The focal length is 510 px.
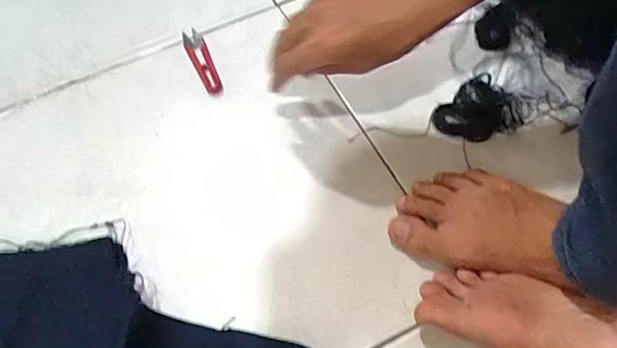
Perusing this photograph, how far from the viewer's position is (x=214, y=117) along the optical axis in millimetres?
526

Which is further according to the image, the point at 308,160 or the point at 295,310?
the point at 308,160

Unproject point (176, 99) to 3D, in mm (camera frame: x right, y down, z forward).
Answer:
(-139, -78, 533)

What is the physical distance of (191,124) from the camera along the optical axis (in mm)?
525

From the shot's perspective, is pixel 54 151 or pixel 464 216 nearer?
pixel 464 216

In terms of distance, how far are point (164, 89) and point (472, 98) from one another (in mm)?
320

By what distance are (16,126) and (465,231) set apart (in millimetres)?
464

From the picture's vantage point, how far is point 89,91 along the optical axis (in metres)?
0.547

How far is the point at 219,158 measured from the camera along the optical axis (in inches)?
19.91

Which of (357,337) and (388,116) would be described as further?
(388,116)

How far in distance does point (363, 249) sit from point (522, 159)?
179mm

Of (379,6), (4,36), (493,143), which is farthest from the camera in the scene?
(4,36)

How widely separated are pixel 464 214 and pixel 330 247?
0.119 metres

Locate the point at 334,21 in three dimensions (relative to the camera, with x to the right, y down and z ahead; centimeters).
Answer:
(1.9, -11.5, 38.4)

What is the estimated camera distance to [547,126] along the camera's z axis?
50.2cm

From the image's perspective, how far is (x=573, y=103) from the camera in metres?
0.504

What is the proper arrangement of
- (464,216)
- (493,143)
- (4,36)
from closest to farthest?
(464,216), (493,143), (4,36)

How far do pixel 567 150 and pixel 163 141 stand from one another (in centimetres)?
39.7

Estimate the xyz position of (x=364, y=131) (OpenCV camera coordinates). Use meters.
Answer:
(0.057, -0.043, 0.509)

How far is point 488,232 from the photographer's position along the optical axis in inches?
16.38

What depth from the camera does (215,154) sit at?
509 millimetres

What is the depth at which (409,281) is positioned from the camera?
0.434 meters

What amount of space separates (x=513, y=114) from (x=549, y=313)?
202mm
